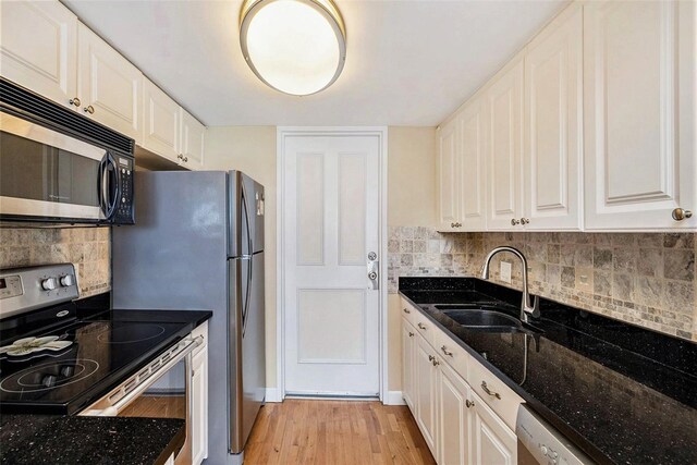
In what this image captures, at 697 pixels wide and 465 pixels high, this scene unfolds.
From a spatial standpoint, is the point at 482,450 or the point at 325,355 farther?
the point at 325,355

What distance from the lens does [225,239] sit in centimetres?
174

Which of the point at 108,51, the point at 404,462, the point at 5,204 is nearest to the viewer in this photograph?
the point at 5,204

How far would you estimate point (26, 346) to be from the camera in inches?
45.8

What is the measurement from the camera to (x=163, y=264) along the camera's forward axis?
175cm

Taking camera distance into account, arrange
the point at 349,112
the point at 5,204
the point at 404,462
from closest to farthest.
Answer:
the point at 5,204, the point at 404,462, the point at 349,112

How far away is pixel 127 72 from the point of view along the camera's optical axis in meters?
1.54

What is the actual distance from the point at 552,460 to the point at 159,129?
228cm

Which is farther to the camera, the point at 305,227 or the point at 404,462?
the point at 305,227

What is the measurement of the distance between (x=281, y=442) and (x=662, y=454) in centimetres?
200

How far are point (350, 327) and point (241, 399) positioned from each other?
103cm

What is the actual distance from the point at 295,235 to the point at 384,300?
913 mm

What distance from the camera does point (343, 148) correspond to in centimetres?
259

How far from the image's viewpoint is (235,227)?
1.76 metres

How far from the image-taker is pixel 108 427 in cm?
73

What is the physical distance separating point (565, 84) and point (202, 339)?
203cm

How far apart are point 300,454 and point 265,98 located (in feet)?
7.49

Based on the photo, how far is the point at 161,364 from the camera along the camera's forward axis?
1.28 metres

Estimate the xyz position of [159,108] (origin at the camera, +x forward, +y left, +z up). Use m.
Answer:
(1.82, 1.12, 0.74)

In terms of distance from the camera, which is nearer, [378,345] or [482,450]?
[482,450]

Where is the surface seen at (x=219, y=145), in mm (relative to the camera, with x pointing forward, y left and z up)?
(2533, 1064, 718)

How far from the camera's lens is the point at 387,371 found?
2.51m

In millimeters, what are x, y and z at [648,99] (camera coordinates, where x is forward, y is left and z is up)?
(852, -831, 368)
